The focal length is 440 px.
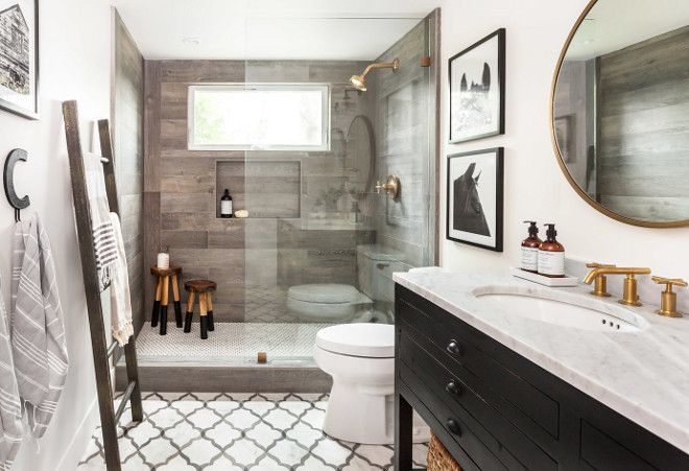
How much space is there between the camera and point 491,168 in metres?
2.05

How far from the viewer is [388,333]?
2.24 m

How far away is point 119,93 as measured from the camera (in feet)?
9.04

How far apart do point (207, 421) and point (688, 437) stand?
86.5 inches

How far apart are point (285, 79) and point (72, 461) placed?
216 cm

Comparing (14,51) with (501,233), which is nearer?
(14,51)

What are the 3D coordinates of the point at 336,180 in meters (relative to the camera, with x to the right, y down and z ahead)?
(-0.05, -0.33, 2.64)

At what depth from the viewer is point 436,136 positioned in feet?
8.64

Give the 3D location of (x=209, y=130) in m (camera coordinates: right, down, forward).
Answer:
(-1.13, -0.88, 3.70)

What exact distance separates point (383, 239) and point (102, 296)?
162 cm

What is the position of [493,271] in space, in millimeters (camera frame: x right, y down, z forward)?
(696, 166, 2074)

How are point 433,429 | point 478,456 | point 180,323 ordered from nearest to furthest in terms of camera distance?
point 478,456
point 433,429
point 180,323

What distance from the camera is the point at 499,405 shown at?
1.04 m

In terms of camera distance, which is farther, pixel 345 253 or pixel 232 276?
pixel 232 276

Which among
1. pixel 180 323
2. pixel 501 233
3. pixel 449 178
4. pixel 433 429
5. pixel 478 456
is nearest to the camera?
pixel 478 456

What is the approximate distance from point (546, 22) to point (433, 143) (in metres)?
1.02

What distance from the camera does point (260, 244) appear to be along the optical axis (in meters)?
2.76

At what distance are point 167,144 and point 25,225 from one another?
243 centimetres

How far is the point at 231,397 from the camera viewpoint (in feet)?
8.46

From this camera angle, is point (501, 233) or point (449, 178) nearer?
point (501, 233)

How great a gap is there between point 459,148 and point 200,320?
7.26 feet

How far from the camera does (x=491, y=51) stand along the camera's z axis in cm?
203

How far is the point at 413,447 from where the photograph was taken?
2080mm
